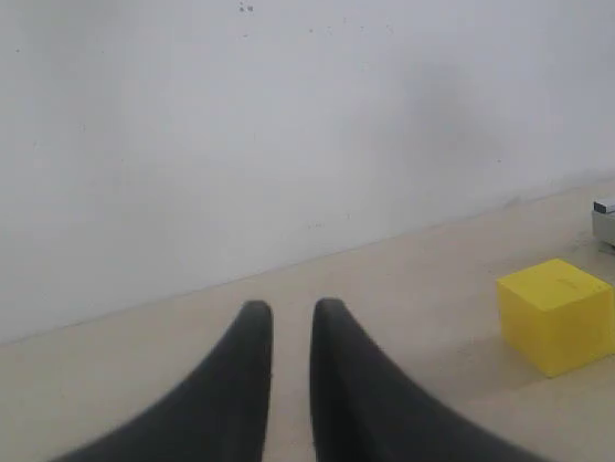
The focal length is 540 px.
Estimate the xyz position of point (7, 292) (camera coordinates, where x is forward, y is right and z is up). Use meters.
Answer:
(0.649, -0.358, -0.073)

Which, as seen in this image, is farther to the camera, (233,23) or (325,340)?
(233,23)

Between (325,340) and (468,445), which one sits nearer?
(468,445)

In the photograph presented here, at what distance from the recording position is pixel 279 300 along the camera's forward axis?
623mm

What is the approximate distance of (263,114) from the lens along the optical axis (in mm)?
628

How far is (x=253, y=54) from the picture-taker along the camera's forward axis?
60.4 cm

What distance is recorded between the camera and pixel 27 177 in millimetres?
607

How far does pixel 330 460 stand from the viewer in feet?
0.294

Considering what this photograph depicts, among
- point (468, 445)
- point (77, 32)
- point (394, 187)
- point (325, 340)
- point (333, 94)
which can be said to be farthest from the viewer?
point (394, 187)

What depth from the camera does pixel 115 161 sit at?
2.025 ft

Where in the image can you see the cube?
(558, 315)

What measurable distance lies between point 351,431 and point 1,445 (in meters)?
0.520

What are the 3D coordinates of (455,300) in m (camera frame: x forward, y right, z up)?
(0.552, 0.148, -0.069)

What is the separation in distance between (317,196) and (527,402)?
350 millimetres

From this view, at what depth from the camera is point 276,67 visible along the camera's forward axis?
2.012 ft

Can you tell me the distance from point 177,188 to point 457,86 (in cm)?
35.9

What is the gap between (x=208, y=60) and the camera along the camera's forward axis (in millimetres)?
597

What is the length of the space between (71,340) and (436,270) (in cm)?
42.7
